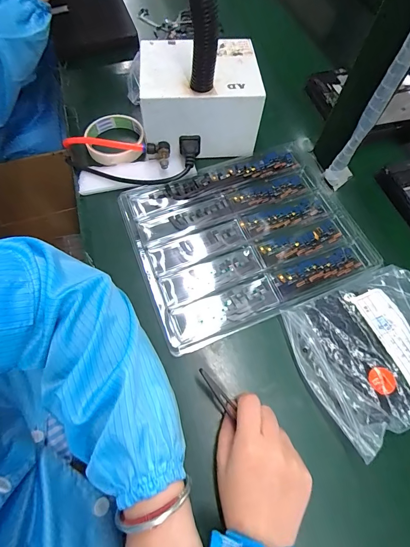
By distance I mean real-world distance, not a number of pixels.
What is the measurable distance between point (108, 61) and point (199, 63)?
329 mm

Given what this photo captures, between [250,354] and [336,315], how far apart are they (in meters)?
0.107

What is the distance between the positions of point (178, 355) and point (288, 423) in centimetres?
12.3

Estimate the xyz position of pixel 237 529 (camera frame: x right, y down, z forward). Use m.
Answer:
(0.024, 0.192, 0.259)

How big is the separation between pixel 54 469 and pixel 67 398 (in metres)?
0.232

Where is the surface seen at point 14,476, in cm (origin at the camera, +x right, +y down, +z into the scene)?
(-20.0, 21.0, 34.9)

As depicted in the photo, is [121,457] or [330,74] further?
[330,74]

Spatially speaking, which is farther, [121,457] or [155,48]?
[155,48]

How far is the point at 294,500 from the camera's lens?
264 millimetres

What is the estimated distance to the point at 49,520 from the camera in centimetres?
40.3

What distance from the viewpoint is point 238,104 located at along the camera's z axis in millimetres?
375

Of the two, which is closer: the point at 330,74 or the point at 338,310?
the point at 338,310

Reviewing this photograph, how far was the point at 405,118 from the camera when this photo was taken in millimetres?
493

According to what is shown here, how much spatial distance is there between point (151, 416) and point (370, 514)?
212 millimetres

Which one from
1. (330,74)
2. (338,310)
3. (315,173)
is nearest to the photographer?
(338,310)

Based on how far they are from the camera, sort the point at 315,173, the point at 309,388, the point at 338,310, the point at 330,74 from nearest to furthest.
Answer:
the point at 309,388, the point at 338,310, the point at 315,173, the point at 330,74

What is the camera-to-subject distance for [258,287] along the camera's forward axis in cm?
37.1

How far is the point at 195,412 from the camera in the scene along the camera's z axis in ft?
1.055

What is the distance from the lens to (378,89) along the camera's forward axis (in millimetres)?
319

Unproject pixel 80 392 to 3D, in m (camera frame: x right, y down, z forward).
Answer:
(-0.103, 0.096, 0.268)

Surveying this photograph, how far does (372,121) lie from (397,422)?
318 mm

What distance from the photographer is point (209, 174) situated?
0.430m

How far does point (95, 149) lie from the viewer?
0.443m
